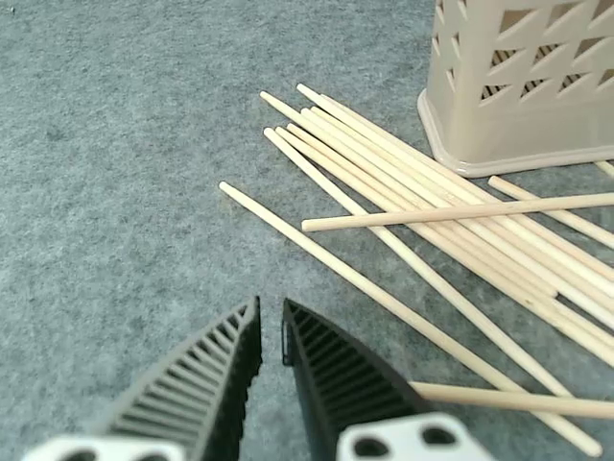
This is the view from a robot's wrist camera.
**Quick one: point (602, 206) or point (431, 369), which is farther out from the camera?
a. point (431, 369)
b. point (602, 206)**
b. point (602, 206)

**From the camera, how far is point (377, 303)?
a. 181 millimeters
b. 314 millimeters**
a. 181 millimeters

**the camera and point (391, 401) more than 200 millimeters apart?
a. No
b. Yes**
a. No

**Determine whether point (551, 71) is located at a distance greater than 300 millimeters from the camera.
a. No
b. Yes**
a. No

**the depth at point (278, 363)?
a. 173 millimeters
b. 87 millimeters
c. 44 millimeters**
a. 173 millimeters

